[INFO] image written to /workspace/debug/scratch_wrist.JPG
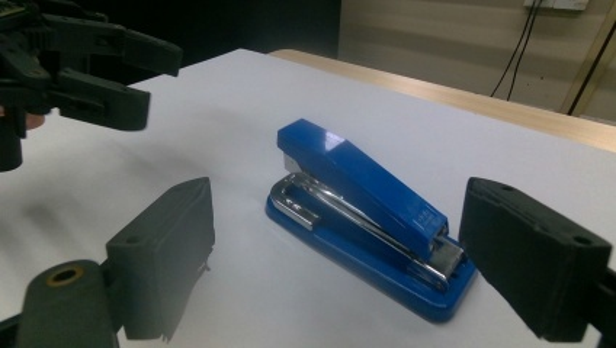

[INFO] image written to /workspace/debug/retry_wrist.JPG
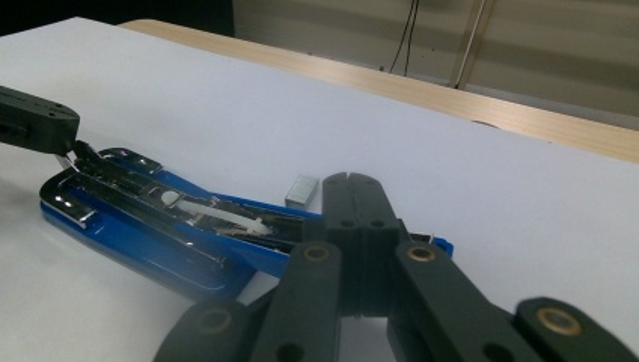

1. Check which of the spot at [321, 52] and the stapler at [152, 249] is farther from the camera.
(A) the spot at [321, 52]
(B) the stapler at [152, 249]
(A) the spot at [321, 52]
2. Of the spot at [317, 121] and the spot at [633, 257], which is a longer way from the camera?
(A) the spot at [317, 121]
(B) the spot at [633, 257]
(A) the spot at [317, 121]
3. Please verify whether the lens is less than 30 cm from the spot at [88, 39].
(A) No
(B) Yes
(A) No
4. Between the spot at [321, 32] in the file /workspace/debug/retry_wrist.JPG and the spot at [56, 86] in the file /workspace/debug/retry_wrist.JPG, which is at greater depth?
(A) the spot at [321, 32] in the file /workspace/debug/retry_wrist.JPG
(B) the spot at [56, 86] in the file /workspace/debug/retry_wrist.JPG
(A) the spot at [321, 32] in the file /workspace/debug/retry_wrist.JPG
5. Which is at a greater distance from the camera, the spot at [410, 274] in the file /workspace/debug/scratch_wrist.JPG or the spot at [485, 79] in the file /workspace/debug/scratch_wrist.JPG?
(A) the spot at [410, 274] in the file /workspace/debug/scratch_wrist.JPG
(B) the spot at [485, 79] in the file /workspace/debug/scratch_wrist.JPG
(B) the spot at [485, 79] in the file /workspace/debug/scratch_wrist.JPG
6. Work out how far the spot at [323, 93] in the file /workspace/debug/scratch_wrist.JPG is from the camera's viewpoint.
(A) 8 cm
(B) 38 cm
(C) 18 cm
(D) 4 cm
(B) 38 cm
